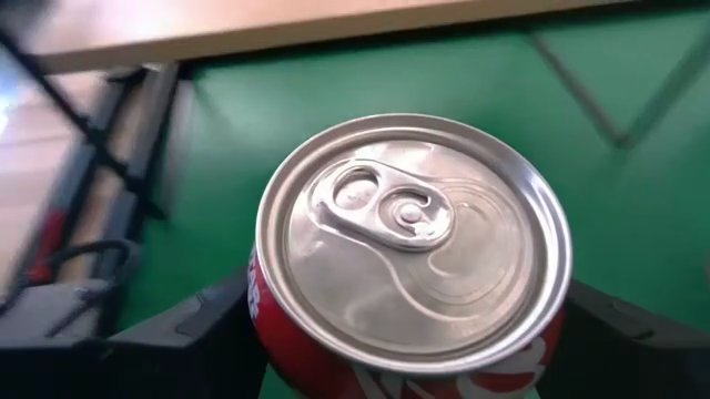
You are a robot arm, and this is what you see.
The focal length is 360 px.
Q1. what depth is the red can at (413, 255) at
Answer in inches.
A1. 2.4

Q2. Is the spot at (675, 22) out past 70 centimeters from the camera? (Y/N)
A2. N

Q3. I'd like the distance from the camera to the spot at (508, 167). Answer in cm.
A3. 7.1

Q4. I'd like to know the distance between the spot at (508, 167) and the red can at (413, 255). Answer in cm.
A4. 2.7

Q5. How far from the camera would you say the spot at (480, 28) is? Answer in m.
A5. 0.425

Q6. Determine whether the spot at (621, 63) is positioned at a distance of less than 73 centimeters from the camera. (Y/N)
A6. Y

